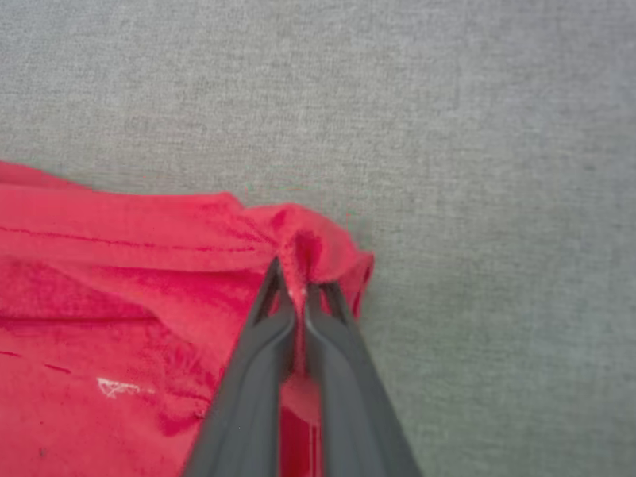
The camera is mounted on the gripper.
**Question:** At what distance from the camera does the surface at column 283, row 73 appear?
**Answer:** 16.5 cm

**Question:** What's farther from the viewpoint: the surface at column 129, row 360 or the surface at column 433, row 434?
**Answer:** the surface at column 129, row 360

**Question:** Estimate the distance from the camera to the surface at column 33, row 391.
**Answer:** 16.2 cm

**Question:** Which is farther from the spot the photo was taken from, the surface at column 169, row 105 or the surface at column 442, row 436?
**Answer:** the surface at column 169, row 105

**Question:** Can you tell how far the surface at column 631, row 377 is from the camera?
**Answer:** 12.9 cm

